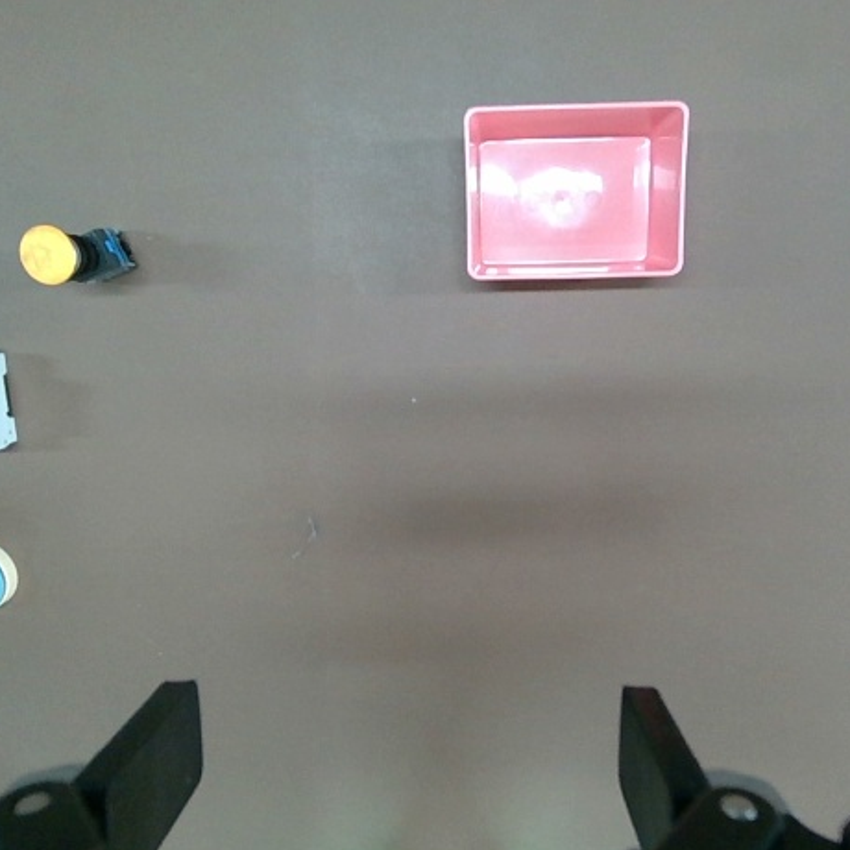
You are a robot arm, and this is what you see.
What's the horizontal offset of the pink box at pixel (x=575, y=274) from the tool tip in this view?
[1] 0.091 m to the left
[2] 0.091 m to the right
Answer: [2]
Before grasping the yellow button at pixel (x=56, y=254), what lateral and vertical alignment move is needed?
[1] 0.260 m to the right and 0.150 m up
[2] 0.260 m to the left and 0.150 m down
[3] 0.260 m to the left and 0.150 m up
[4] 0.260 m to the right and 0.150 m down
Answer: [3]
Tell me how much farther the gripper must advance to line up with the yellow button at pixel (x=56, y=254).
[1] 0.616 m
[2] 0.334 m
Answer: [2]
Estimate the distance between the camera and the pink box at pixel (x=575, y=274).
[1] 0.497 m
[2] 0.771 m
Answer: [1]
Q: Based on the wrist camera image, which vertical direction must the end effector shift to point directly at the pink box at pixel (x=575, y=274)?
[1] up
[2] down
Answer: [1]
